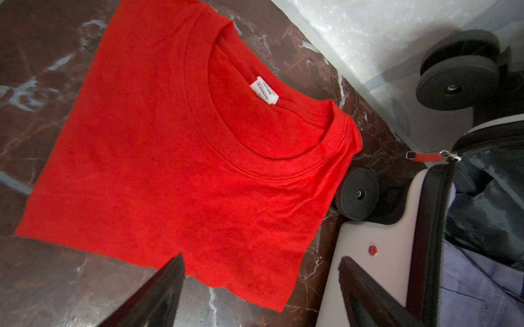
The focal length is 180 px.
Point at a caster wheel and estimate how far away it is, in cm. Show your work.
Position in the image: (357, 192)
Edge pixels: (347, 217), (369, 169)
Apparent span = sqrt((369 - 347)**2 + (217 - 169)**2) = 53 px
Actual span ~ 5.8 cm
Distance = focal length * actual span / apparent span = 180 * 5.8 / 53 = 19.7 cm
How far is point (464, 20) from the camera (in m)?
0.199
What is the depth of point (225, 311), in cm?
18.7
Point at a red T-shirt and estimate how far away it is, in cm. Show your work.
Position in the image: (197, 170)
Edge pixels: (76, 103), (324, 216)
Apparent span = sqrt((324 - 76)**2 + (216 - 103)**2) = 273 px
Actual span ~ 24.1 cm
Distance = focal length * actual span / apparent span = 180 * 24.1 / 273 = 15.9 cm
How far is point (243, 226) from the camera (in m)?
0.179
